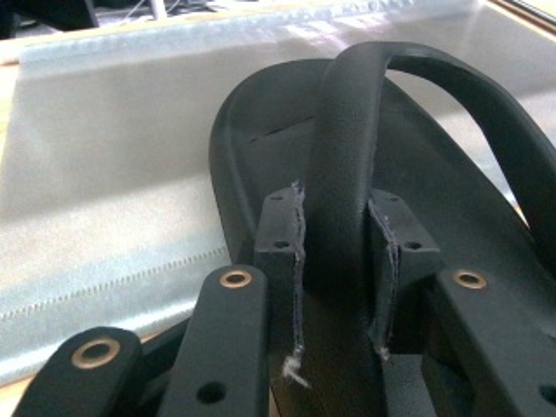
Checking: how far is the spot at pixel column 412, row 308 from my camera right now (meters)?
0.074 meters
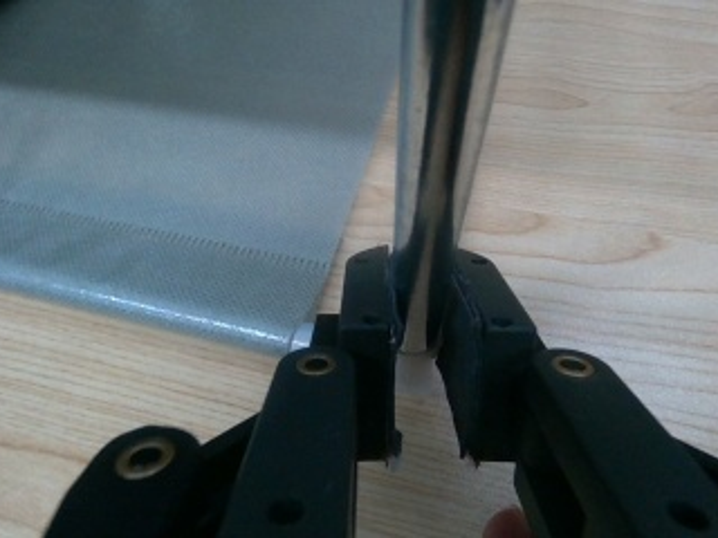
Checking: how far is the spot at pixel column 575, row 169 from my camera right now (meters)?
0.162 meters
